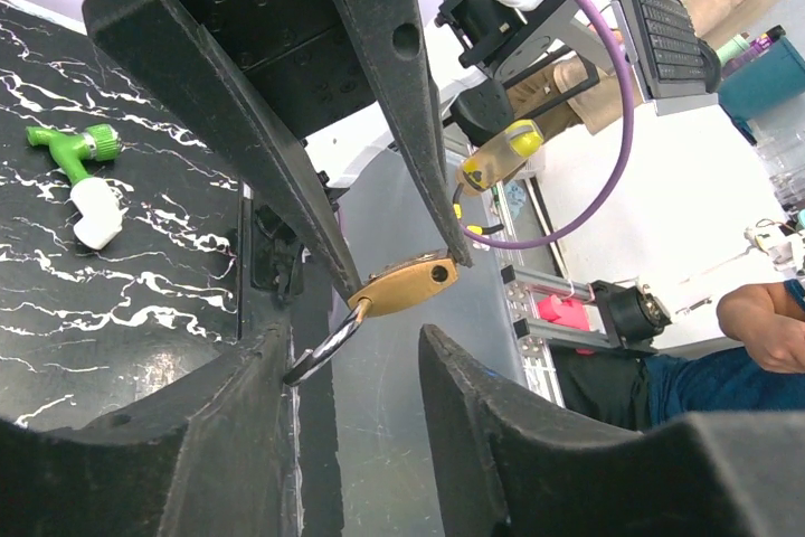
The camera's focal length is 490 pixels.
How far off is the brass padlock near <416, 279> from whoever took this picture? (in centimeters) Format: JSON -> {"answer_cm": 15.5}
Actual length of the brass padlock near <416, 279>, please. (in centimeters) Format: JSON -> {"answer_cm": 3.7}
The brass padlock near <416, 279>: how wide? (in centimeters) Format: JSON -> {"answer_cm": 1.5}
